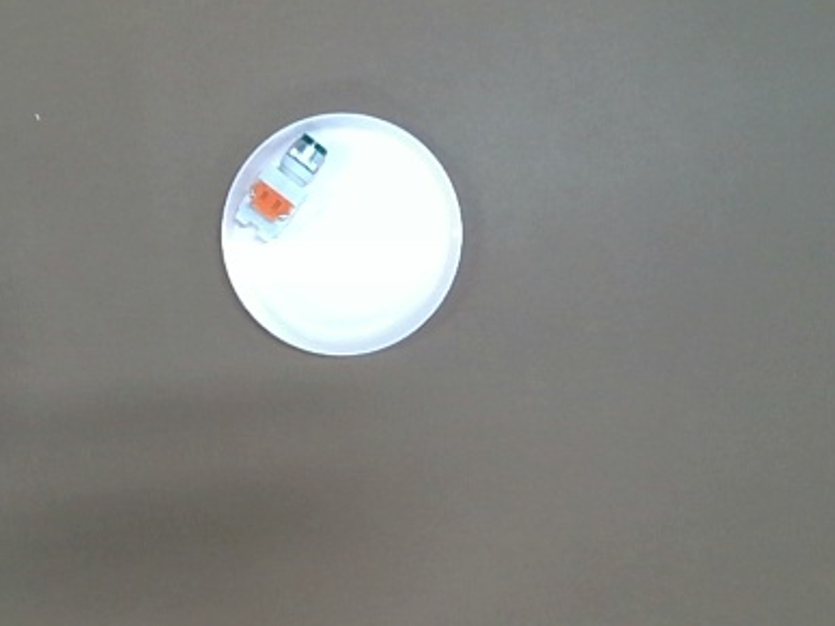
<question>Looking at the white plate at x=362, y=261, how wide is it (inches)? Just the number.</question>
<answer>7.3</answer>
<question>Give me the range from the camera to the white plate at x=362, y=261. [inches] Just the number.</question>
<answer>25.8</answer>
